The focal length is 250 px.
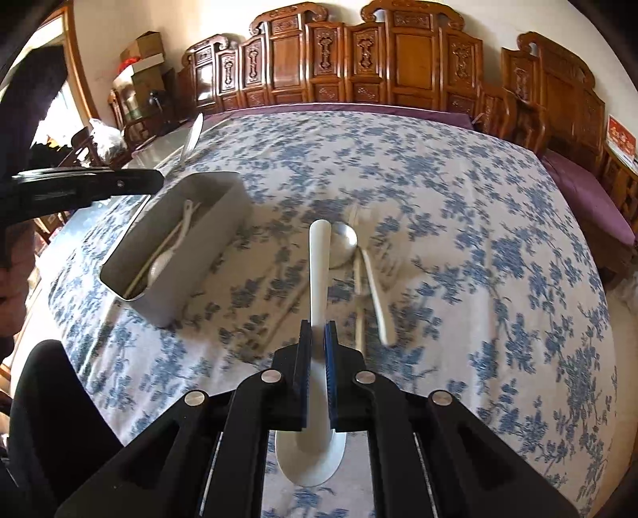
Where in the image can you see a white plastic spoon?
(319, 271)

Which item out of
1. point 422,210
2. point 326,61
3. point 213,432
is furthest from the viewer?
point 326,61

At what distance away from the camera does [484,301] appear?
19.4cm

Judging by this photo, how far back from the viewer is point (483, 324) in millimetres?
181

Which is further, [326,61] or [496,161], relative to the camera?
[326,61]

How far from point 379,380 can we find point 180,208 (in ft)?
1.183

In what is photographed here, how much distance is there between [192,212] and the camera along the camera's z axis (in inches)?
13.37

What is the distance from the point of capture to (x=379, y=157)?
0.381m

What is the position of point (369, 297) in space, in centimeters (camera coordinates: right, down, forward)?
(4.6, 2.5, 21.6)

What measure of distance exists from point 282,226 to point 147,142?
171.0 centimetres

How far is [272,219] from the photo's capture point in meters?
0.303

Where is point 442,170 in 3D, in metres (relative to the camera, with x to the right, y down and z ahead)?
(0.205, -0.163, 0.344)

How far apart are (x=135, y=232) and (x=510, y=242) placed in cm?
48.0

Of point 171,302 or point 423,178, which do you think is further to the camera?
point 423,178

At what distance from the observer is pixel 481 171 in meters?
0.340

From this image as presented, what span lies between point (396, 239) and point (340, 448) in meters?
0.212

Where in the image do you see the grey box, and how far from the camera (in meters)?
(223,223), 0.267 meters

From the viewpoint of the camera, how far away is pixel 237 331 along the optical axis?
20.9 centimetres

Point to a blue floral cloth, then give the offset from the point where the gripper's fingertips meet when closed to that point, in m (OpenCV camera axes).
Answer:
[459, 191], offset (0.206, -0.149, 0.174)

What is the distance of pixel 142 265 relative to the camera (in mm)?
275
